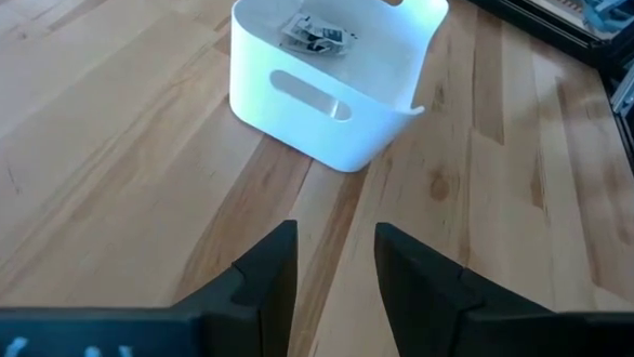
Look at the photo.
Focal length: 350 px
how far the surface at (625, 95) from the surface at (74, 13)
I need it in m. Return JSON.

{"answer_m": 0.683}

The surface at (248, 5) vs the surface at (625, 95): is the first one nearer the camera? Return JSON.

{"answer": true}

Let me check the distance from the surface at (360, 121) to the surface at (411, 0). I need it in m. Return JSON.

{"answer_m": 0.186}

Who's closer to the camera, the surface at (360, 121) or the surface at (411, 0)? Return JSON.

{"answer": "surface at (360, 121)"}

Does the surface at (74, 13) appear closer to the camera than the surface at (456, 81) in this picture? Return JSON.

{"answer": true}

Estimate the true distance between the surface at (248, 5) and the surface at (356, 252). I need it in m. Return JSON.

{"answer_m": 0.186}

